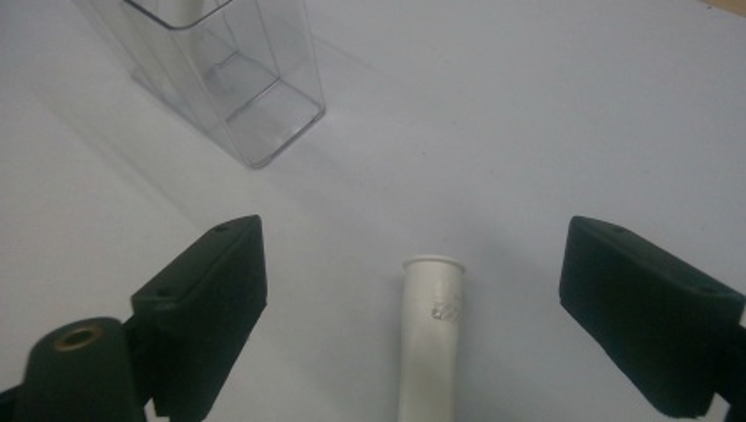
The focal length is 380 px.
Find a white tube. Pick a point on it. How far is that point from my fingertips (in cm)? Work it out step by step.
Where the fingertips would meet: at (403, 233), depth ≈ 11.2 cm
White tube: at (431, 343), depth ≈ 14.2 cm
Ahead = object depth - fingertip depth = 14.2 - 11.2 = 3.0 cm
Right of the fingertips ≈ 1.3 cm
Down from the fingertips ≈ 4.3 cm
Total distance = sqrt(ahead^2 + right^2 + down^2) = sqrt(3.0^2 + 1.3^2 + 4.3^2) = 5.4 cm
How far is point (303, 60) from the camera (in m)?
0.190
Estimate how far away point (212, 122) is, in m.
0.188
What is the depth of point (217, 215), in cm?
19.7
